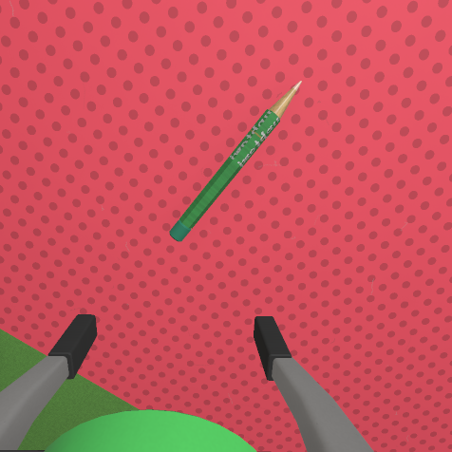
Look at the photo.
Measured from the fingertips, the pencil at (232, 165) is 3.8 inches away.
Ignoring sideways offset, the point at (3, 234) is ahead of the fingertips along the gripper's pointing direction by 2.1 inches.
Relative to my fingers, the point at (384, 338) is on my right.
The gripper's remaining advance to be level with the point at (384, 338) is 1.9 inches.
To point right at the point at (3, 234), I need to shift 4.8 inches left and 1.4 inches up.
